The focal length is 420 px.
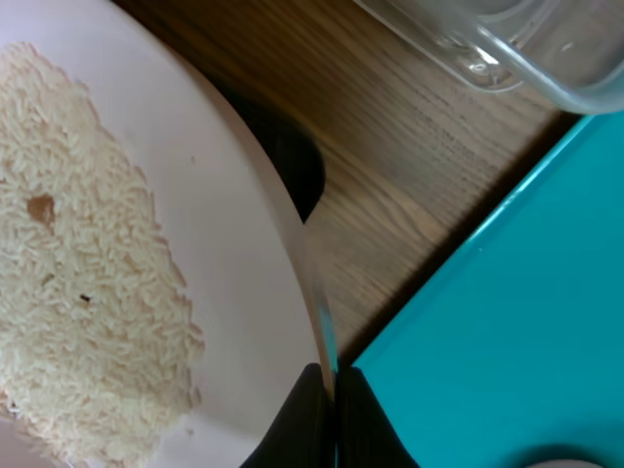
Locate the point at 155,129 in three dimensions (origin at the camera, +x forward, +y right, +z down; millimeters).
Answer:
(108, -39, -26)

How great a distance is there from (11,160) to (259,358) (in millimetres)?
92

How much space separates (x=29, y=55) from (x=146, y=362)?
90 mm

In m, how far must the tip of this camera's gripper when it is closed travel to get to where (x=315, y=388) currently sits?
0.017

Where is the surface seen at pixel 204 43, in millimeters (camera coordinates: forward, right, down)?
(217, -54, -97)

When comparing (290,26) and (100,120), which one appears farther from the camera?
(290,26)

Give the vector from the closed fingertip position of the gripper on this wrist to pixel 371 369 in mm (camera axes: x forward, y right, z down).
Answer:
(191, 37, 59)

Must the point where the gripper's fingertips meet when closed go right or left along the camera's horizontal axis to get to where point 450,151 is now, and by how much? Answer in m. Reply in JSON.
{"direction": "right", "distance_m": 0.071}

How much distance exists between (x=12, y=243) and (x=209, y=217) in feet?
0.226

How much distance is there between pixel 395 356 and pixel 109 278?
8.03 inches

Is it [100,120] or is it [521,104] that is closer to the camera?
[100,120]

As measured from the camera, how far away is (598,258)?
0.234 m

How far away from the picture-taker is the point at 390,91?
216 millimetres

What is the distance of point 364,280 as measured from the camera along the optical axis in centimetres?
26.1

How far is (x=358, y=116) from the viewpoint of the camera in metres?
0.223

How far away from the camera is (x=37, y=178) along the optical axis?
0.125 m

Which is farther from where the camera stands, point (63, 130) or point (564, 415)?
point (564, 415)

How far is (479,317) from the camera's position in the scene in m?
0.259

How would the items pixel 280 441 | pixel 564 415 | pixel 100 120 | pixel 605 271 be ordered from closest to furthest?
pixel 280 441, pixel 100 120, pixel 605 271, pixel 564 415

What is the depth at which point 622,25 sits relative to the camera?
193 millimetres

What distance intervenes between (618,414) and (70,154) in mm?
349

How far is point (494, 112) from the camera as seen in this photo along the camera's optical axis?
21.5cm

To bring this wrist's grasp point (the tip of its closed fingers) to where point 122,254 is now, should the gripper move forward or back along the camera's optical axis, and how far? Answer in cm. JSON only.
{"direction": "forward", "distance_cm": 2.8}

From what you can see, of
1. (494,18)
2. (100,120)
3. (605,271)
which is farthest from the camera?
(605,271)

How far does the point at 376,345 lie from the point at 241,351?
0.559 feet

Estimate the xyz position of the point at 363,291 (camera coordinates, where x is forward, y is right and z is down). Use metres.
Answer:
(0.265, 0.033, 0.036)

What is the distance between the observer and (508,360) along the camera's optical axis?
0.269 m
